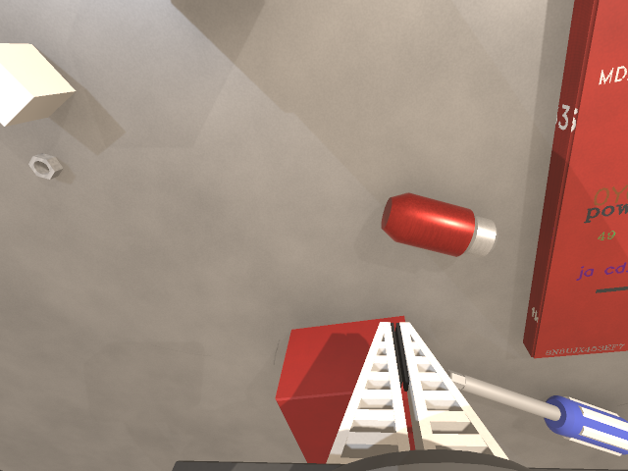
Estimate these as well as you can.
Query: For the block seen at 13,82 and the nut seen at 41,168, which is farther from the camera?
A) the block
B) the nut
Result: B
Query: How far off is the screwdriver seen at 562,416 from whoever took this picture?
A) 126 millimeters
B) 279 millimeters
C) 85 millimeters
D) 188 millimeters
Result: D
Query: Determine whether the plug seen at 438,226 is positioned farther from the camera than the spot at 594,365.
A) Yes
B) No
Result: B
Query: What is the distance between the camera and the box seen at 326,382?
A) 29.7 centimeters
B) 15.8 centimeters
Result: B
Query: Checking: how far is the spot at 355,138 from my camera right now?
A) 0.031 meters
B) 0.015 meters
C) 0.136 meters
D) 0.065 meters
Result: C
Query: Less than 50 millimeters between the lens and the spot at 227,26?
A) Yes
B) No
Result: B
